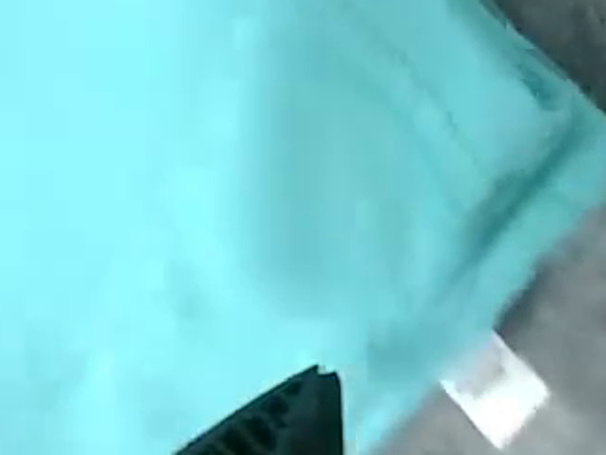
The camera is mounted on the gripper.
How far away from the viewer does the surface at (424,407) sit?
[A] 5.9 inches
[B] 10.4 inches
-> A
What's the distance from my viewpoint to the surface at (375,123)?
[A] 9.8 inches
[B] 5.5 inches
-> B
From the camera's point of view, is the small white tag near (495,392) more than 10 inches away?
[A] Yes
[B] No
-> B
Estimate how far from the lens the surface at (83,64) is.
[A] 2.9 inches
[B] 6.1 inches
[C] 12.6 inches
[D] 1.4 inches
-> B
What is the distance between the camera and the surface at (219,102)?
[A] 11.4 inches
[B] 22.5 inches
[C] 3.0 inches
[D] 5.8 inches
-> D
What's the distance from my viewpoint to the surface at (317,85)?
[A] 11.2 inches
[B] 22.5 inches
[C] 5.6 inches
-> C
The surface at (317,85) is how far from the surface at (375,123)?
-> 0.4 inches.
